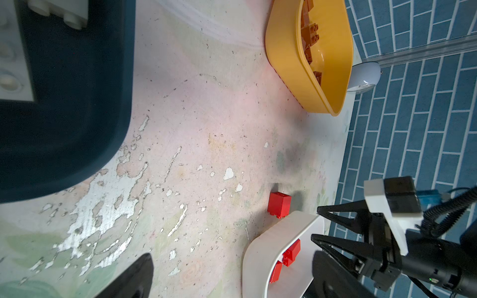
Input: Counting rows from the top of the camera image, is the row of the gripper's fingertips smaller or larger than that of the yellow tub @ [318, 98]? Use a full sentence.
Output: The row number is larger for the gripper's fingertips.
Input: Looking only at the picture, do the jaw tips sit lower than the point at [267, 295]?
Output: No.
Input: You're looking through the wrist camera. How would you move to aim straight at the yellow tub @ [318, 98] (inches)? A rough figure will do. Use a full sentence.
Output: The planar move that aligns the end effector with the yellow tub @ [318, 98] is 6 inches right and 2 inches up.
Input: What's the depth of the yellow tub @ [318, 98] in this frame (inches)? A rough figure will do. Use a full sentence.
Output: Along the camera's viewing axis, the yellow tub @ [318, 98] is 12 inches out.
